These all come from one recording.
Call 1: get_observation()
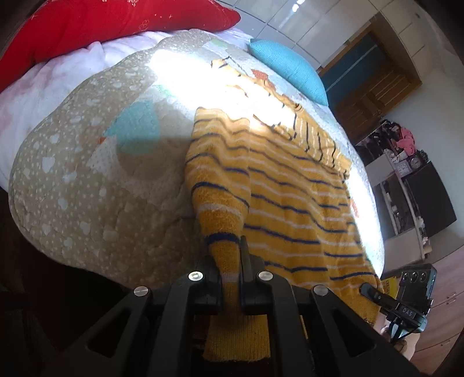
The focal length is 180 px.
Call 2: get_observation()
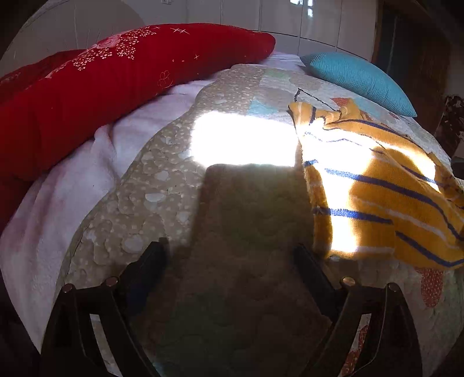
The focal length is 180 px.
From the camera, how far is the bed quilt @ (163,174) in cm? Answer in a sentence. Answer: The scene depth at the bed quilt @ (163,174) is 15cm.
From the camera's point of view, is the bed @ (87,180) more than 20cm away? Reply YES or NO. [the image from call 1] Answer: NO
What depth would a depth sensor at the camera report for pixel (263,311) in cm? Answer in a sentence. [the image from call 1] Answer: The image puts pixel (263,311) at a depth of 7cm.
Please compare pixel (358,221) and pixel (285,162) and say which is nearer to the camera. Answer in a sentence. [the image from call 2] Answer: For pixel (358,221) versus pixel (285,162), closer to the camera is pixel (358,221).
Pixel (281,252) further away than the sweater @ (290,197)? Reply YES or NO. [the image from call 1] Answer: NO
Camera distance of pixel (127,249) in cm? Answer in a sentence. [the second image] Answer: From the lens, pixel (127,249) is about 10cm away.
